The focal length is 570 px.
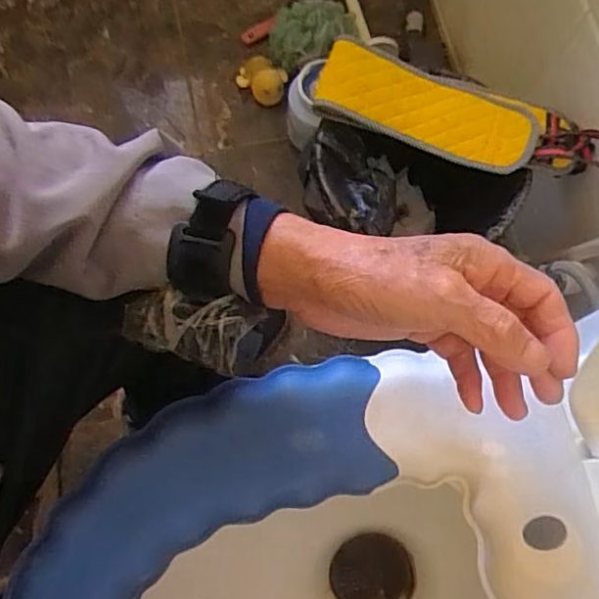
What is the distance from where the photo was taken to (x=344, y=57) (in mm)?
641

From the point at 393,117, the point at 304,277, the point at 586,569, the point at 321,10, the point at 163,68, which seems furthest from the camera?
the point at 163,68

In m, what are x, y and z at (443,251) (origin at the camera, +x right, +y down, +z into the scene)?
(0.073, -0.024, 0.288)

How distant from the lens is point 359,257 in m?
0.288

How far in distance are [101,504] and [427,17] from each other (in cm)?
97.7

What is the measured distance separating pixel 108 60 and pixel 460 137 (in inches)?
25.55

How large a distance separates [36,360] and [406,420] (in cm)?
35.1

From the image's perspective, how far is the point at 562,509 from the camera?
14.59 inches

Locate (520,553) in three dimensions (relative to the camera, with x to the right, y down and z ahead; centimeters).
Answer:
(14.4, 16.6, 37.3)

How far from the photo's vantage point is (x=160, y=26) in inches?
38.59

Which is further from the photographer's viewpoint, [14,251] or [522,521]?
[522,521]

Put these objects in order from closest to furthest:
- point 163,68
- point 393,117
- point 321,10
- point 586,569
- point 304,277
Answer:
point 304,277 → point 586,569 → point 393,117 → point 321,10 → point 163,68

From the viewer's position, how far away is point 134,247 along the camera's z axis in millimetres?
309

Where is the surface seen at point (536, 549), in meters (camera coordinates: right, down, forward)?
(0.154, 0.162, 0.370)

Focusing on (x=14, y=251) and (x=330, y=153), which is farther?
(x=330, y=153)

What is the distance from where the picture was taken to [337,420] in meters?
0.391

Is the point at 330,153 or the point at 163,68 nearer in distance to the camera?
the point at 330,153

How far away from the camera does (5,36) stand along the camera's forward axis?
94.9 centimetres

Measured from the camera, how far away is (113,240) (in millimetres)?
309

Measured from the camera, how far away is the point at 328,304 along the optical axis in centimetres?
30.1

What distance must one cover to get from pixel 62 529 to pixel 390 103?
1.720ft

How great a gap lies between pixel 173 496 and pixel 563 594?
0.260 metres

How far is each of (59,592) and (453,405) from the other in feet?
0.942
